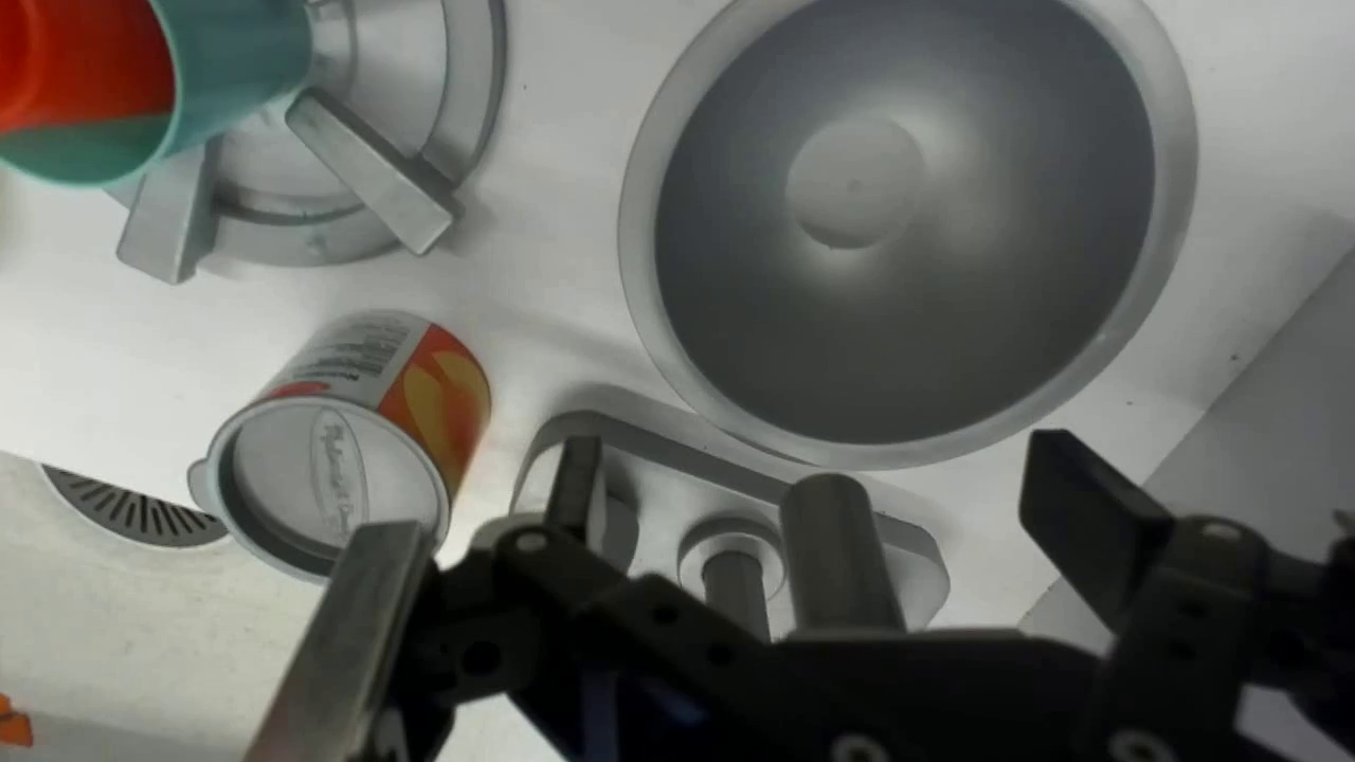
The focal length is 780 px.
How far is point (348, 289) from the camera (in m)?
0.268
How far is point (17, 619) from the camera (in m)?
1.092
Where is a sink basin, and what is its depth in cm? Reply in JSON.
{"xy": [899, 316], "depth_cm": 26.6}
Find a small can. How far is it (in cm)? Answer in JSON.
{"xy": [349, 435], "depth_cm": 21.5}
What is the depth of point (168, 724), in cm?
118.5
